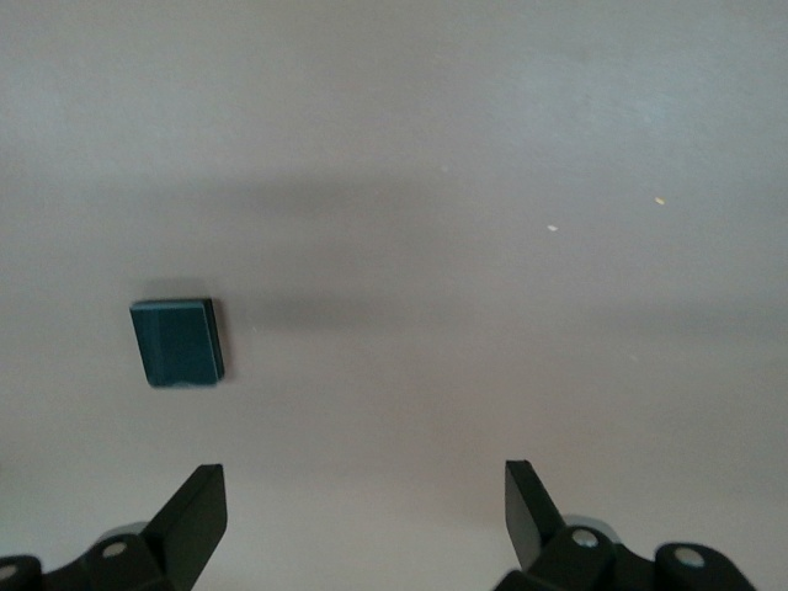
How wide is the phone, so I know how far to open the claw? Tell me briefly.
Around 7.5 cm across.

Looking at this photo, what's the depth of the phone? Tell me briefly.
Maybe 42.7 cm.

